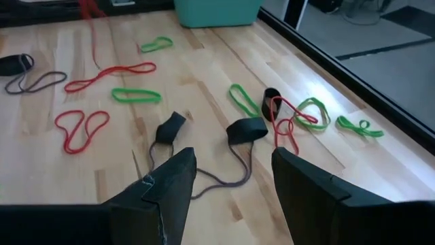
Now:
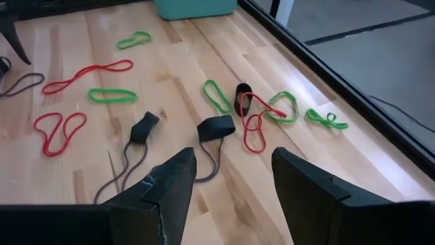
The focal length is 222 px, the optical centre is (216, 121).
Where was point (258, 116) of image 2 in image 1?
[289, 120]
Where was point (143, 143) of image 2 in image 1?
[170, 144]
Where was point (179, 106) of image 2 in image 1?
[205, 108]
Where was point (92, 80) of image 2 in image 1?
[114, 80]
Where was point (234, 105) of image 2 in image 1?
[261, 109]
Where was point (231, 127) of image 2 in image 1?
[263, 129]
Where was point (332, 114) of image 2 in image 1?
[364, 121]
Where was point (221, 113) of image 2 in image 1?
[251, 117]
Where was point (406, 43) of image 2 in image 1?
[411, 66]
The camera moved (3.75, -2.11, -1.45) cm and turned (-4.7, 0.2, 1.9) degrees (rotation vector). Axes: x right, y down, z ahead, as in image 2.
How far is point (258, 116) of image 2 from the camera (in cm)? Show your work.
In image 1: (289, 120)
Lens distortion: small
With the camera's turn undone = (289, 120) rotated by (4.7, -0.2, -1.9) degrees = (288, 99)
Disparity in x = 288 - 258 = 30 px
Pixels from centre = 288 - 216 = 72 px
Depth = (focal length · move right - pixels from centre · move ahead) / disparity = (222 · 3.75 - 72 · (-1.45)) / 30 = (832.5 - (-104.4)) / 30 = 936.9 / 30 = 31.2 cm
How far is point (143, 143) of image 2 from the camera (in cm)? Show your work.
In image 1: (170, 144)
Lens distortion: small
With the camera's turn undone = (170, 144) rotated by (4.7, -0.2, -1.9) degrees = (170, 127)
Disparity in x = 170 - 143 = 27 px
Pixels from centre = 170 - 216 = -46 px
Depth = (focal length · move right - pixels from centre · move ahead) / disparity = (222 · 3.75 - (-46) · (-1.45)) / 27 = (832.5 - 66.7) / 27 = 765.8 / 27 = 28.4 cm
